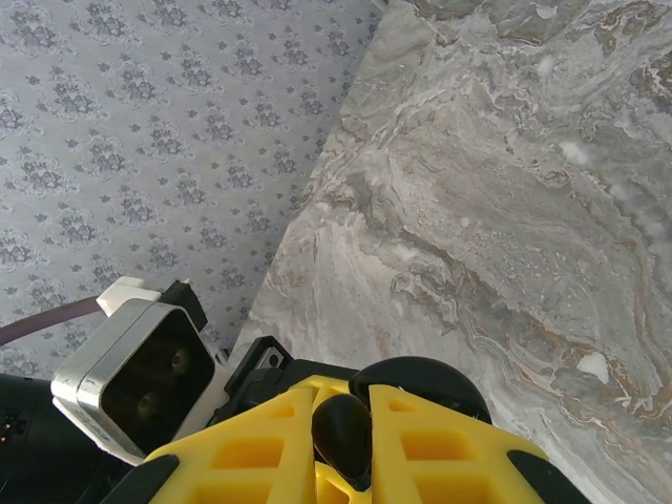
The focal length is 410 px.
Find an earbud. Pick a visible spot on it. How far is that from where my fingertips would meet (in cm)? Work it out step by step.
Where the fingertips would meet: at (342, 407), depth ≈ 9.3 cm
Earbud: at (341, 428), depth ≈ 8.7 cm
Forward = object depth - fingertip depth = 8.7 - 9.3 = -0.6 cm
Right of the fingertips ≈ 0.0 cm
Down from the fingertips ≈ 0.2 cm
Straight-line distance = √(forward² + right² + down²) = √((-0.6)² + 0.0² + 0.2²) = 0.6 cm
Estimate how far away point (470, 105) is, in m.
0.465
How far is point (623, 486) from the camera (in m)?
0.255
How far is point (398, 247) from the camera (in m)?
0.484
